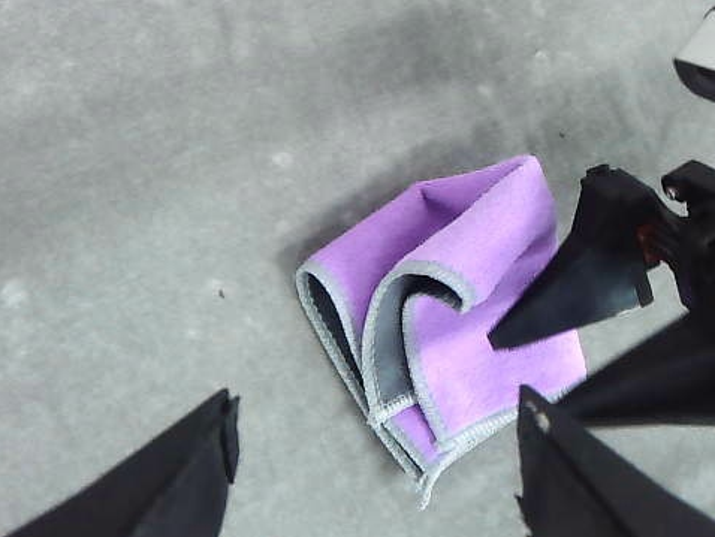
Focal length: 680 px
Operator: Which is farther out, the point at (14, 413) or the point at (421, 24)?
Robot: the point at (421, 24)
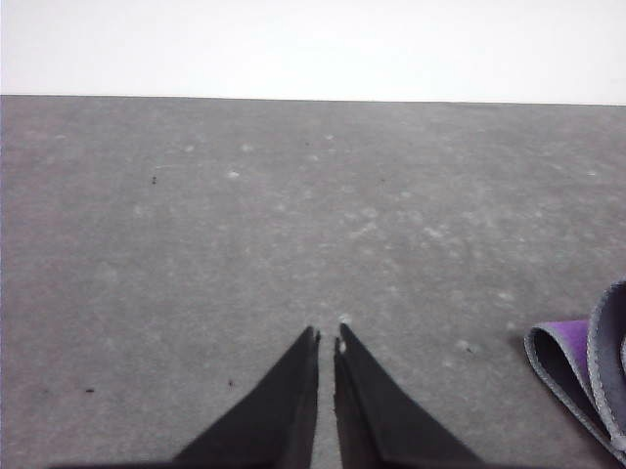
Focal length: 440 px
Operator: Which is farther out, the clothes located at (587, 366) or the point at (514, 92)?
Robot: the point at (514, 92)
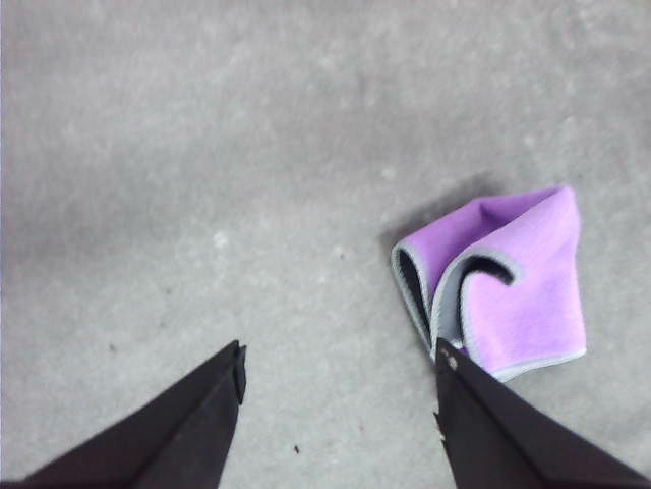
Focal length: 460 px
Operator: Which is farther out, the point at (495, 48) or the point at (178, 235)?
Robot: the point at (495, 48)
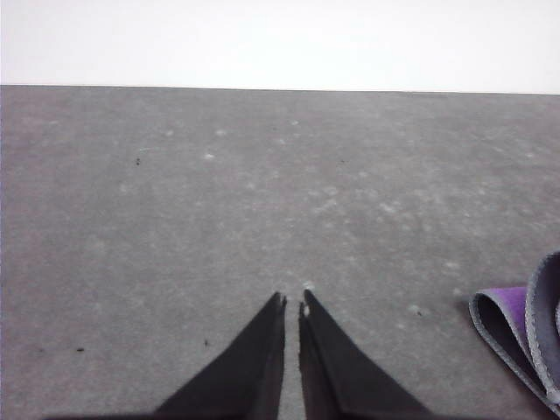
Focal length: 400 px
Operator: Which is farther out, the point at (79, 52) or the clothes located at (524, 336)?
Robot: the point at (79, 52)
